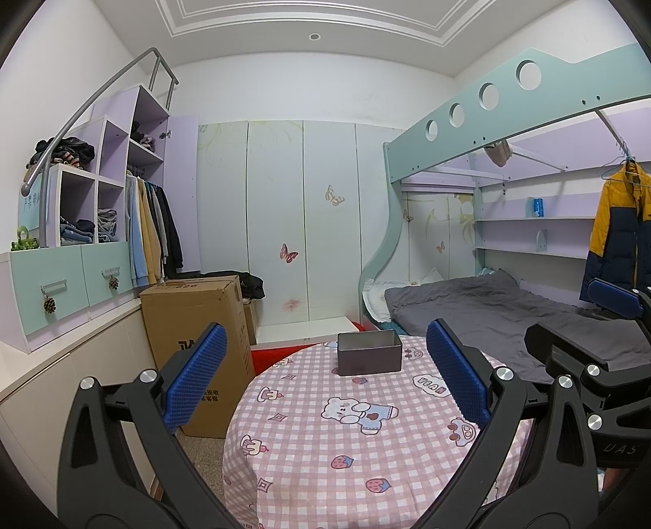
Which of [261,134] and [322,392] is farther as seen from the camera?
[261,134]

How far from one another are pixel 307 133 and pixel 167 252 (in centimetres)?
123.9

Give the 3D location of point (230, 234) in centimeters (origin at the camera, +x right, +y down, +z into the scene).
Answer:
(-65.4, -10.6, 161.6)

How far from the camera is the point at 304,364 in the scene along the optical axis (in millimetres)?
568

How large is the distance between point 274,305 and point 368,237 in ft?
2.74

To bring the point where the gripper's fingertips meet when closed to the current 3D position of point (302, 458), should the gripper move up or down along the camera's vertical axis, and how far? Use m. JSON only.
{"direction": "down", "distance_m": 0.265}

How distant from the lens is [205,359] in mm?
89

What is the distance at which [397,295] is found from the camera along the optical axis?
156.1 centimetres

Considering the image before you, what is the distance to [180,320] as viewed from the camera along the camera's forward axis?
2.980ft

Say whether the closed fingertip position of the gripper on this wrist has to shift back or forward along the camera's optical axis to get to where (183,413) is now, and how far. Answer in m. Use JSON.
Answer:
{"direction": "back", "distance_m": 0.066}

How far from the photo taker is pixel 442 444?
26.1cm

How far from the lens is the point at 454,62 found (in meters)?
1.68

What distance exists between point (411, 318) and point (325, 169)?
114.4 centimetres

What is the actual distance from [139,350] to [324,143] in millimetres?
1704

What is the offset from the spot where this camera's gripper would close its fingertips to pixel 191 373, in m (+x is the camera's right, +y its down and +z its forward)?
(-0.051, 0.012, -0.054)

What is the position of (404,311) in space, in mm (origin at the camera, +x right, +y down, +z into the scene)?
(448, 358, 1399)

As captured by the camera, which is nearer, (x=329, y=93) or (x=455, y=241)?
(x=329, y=93)

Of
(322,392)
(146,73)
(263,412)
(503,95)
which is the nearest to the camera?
(263,412)

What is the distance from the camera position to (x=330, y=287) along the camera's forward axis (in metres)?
1.78

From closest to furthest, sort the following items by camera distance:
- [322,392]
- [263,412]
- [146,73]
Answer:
[263,412], [322,392], [146,73]

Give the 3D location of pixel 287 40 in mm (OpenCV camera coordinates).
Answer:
(-321, -1674, 1472)

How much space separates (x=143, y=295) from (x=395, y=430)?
1062 mm

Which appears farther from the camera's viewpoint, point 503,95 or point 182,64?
point 182,64

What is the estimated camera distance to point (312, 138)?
1.69 m

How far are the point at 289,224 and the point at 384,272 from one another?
2.546ft

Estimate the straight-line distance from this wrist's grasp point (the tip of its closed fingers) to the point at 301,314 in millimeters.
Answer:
1681

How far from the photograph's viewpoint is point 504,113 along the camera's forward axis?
0.67 m
